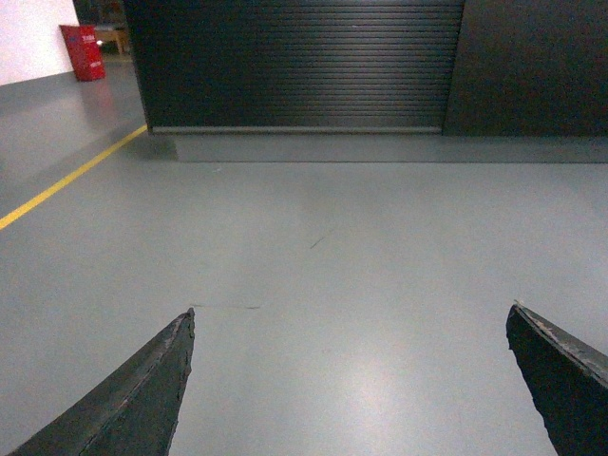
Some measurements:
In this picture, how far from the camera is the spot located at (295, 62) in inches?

63.4 inches.

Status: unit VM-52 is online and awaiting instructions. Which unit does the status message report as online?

Unit VM-52

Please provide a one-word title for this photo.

Floor

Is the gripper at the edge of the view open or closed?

The gripper appears to be open.

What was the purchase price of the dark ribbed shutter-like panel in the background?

The photo cannot show that.

